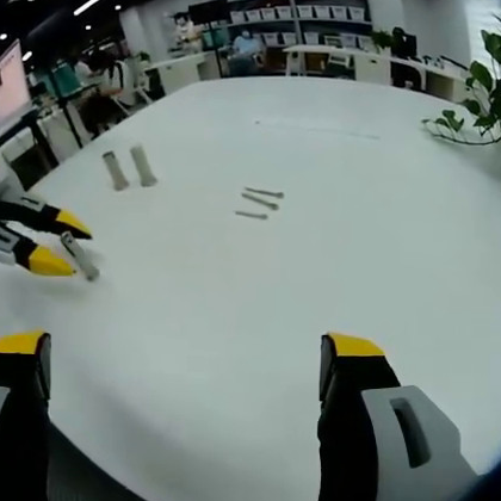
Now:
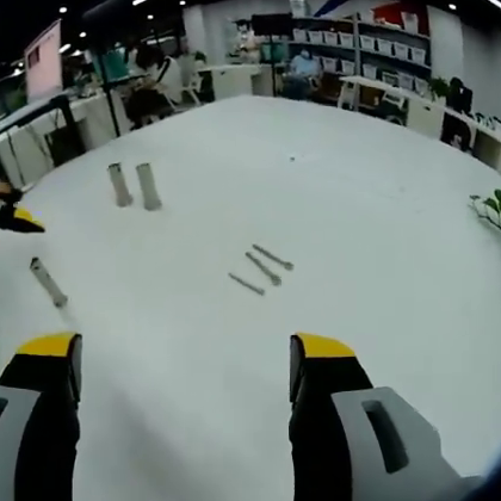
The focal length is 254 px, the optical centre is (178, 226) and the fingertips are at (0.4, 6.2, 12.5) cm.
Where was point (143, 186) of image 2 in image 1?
[138, 166]
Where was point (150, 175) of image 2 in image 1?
[144, 155]
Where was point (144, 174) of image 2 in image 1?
[138, 155]
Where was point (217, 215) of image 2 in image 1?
[208, 175]
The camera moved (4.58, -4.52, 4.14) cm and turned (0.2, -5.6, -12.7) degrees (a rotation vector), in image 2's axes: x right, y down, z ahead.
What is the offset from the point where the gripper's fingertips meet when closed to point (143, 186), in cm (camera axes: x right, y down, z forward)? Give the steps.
Same point in image 1: (138, 166)
Lens distortion: small
Without the rotation = (138, 166) rotated by (-0.2, 5.6, 12.7) degrees = (177, 163)
Parallax in x = 177 − 143 = 34 px
Pixels from centre = 177 − 178 = -1 px
Depth = (focal length × move right − pixels from centre × move ahead) ÷ parallax = (254 × 4.58 − (-1) × 4.14) ÷ 34 = (1163.32 − (-4.14)) ÷ 34 = 1167.46 ÷ 34 = 34.3 cm
Right of the camera = (x − centre x) × depth ÷ focal length = (143 − 178) × 34.3 ÷ 254 = -4.7 cm
Down from the camera = (y − centre y) × depth ÷ focal length = (186 − 226) × 34.3 ÷ 254 = -5.4 cm
From the fingertips = (right, down, depth) − fingertips = (-4.7, -5.4, 34.3) − (0.4, 6.2, 12.5) = (-5.1, -11.6, 21.8) cm
Would closing now pinch that exact spot? no
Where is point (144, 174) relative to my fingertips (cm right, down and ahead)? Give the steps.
Same point in image 1: (138, 155)
Lens distortion: small
Without the rotation = (138, 155) rotated by (-0.2, 5.6, 12.7) degrees = (179, 152)
Parallax in x = 179 − 144 = 35 px
Pixels from centre = 179 − 178 = 1 px
Depth = (focal length × move right − pixels from centre × move ahead) ÷ parallax = (254 × 4.58 − 1 × 4.14) ÷ 35 = (1163.32 − 4.14) ÷ 35 = 1159.18 ÷ 35 = 33.1 cm
Right of the camera = (x − centre x) × depth ÷ focal length = (144 − 178) × 33.1 ÷ 254 = -4.4 cm
Down from the camera = (y − centre y) × depth ÷ focal length = (174 − 226) × 33.1 ÷ 254 = -6.8 cm
From the fingertips = (right, down, depth) − fingertips = (-4.4, -6.8, 33.1) − (0.4, 6.2, 12.5) = (-4.8, -13.0, 20.6) cm
Would closing now pinch that exact spot? no
